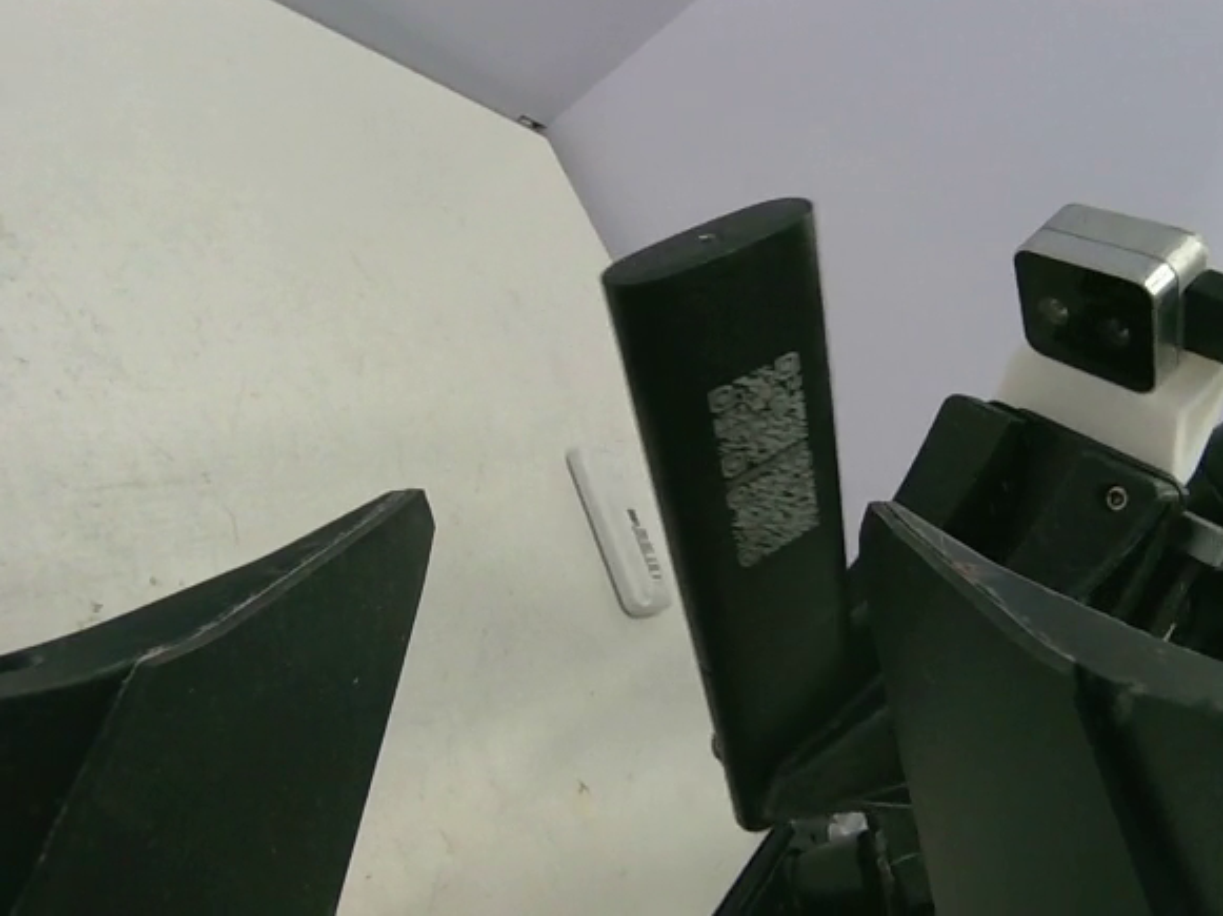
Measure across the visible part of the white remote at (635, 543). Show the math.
True size: about 13.0 cm
Endpoints: (600, 447), (660, 609)
Apparent size = sqrt((660 - 600)^2 + (609 - 447)^2) = 173 px
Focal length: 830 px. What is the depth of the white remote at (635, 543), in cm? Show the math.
Depth = focal length * true size / apparent size = 830 * 13.0 / 173 = 62.4 cm
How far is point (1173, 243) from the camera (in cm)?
20.0
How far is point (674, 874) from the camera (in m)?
0.478
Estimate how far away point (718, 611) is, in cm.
16.0
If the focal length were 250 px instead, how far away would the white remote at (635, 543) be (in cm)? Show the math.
Depth = focal length * true size / apparent size = 250 * 13.0 / 173 = 18.8 cm
